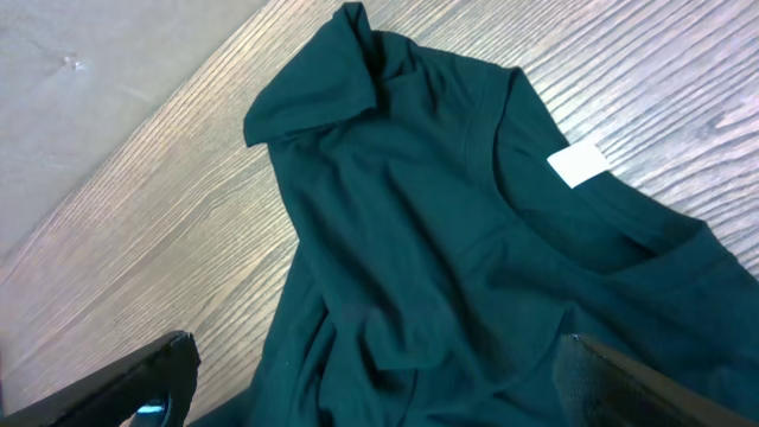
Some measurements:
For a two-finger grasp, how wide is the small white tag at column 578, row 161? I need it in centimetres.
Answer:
The small white tag at column 578, row 161: about 3.3 centimetres.
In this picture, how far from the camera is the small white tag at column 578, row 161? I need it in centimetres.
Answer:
28.7 centimetres, roughly.
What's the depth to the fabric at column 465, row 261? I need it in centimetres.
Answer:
I'd say 30.9 centimetres.
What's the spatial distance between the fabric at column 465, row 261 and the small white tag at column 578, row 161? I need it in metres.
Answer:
Straight line: 0.113 metres.
